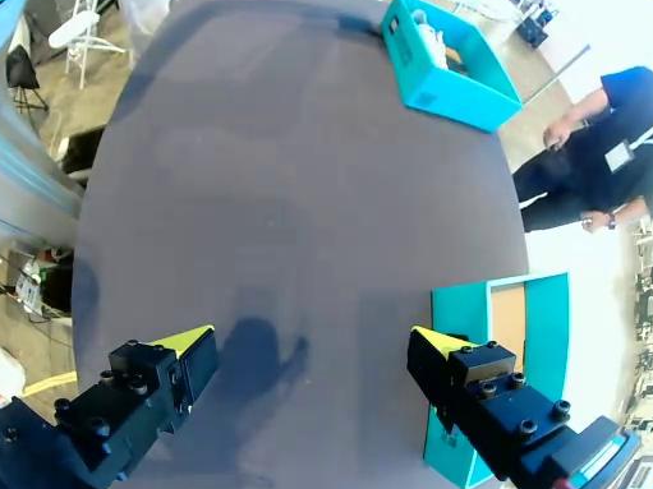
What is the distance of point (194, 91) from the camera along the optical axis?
43.1 cm

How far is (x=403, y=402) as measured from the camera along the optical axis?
40.5 centimetres

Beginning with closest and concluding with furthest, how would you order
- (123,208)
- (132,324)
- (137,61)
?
(132,324) < (123,208) < (137,61)

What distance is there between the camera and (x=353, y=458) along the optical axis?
0.36m

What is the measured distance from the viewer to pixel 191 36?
18.00 inches

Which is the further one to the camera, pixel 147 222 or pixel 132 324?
pixel 147 222

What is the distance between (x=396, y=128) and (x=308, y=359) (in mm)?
476

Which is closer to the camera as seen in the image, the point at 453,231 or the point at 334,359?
the point at 334,359

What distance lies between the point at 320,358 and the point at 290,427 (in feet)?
0.43

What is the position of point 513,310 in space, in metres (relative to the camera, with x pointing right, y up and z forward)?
(0.427, -0.155, 0.494)

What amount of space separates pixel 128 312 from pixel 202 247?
0.17 metres

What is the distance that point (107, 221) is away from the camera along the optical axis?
0.35 m

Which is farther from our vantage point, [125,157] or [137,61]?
[137,61]

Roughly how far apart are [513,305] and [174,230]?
0.70m

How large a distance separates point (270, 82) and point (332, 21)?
345 mm

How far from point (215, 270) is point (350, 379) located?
275 mm

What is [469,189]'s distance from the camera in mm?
535

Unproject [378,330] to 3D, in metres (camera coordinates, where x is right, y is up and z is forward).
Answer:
(0.087, -0.141, 0.423)

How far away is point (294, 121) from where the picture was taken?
464mm

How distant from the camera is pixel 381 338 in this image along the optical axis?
42.1 cm

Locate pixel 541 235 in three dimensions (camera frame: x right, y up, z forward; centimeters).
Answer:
(178.4, 5.1, 170.7)

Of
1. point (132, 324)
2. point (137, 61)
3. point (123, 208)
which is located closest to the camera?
point (132, 324)

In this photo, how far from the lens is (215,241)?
390 mm
